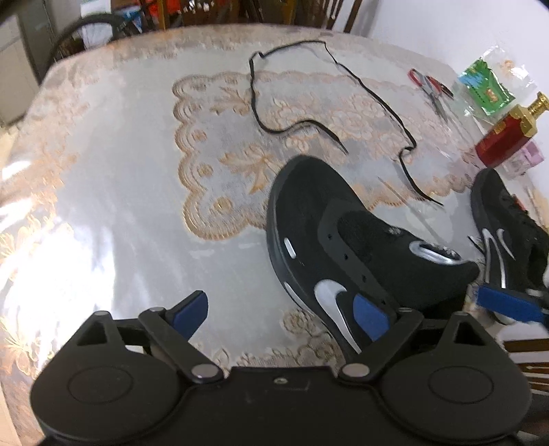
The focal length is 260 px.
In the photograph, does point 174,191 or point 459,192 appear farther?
point 459,192

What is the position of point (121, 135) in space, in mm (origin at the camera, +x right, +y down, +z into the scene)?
(-221, -138, 285)

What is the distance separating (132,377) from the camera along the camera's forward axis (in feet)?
0.162

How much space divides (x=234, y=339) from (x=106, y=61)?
1.867ft

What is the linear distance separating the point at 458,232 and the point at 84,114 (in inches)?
25.19

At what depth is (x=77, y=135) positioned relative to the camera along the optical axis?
0.269m

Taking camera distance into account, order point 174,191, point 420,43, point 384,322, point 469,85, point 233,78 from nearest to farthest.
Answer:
point 384,322
point 174,191
point 233,78
point 469,85
point 420,43

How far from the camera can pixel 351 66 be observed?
1.514 feet

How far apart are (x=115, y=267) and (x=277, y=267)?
0.170 metres

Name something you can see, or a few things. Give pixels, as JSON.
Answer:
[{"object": "red bottle", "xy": [508, 137]}]

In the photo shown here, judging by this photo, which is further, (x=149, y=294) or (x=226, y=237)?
(x=226, y=237)

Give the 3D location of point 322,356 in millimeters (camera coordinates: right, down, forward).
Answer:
(41, 124, 236)

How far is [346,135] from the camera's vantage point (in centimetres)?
36.1

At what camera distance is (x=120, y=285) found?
22.0 cm

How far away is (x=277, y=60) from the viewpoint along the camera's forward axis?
1.354ft

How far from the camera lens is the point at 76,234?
8.83 inches

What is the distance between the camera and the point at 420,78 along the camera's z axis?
0.524m

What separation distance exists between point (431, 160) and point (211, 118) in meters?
0.378
